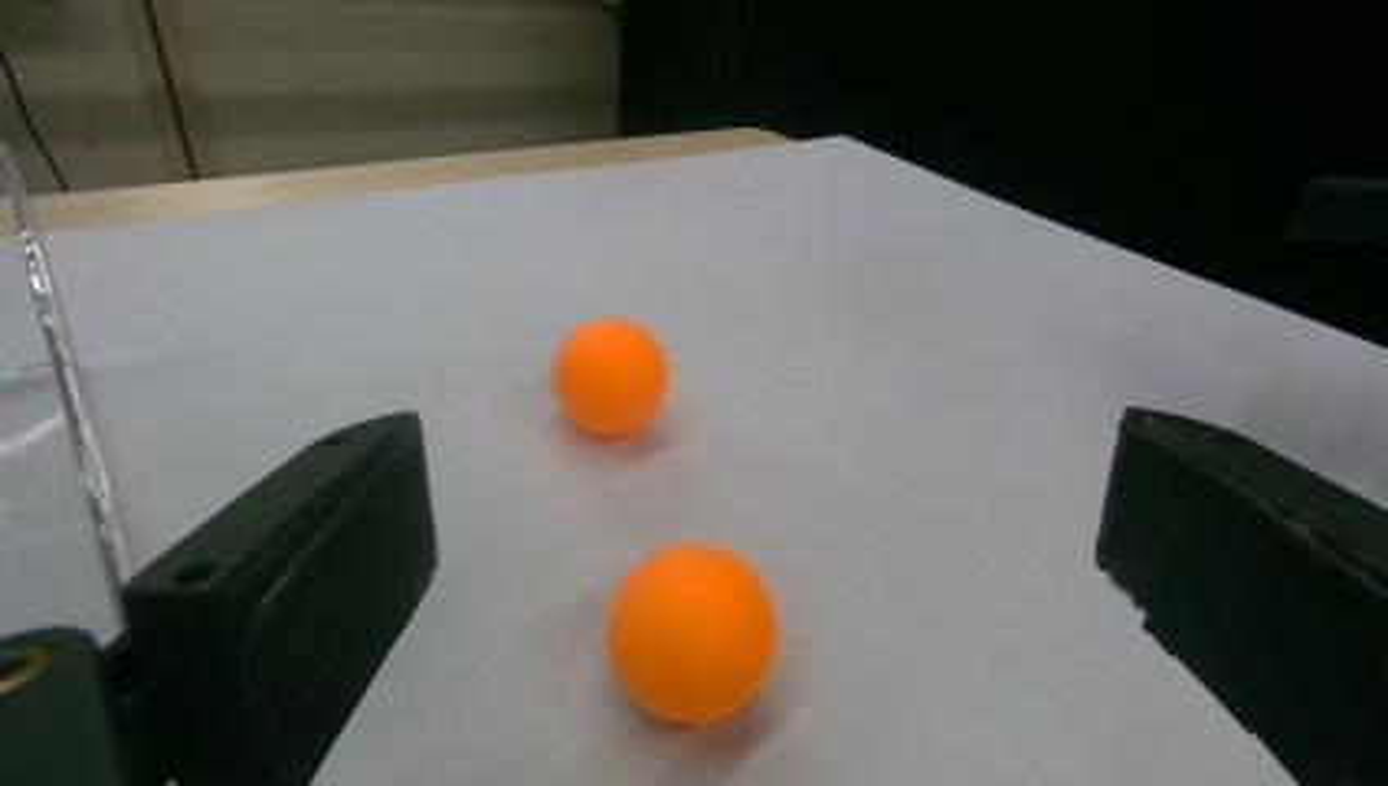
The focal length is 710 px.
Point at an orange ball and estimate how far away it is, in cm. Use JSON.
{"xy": [692, 614], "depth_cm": 15.2}
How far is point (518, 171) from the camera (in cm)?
49.4
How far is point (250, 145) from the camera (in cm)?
132.8
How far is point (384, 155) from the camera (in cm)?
149.7
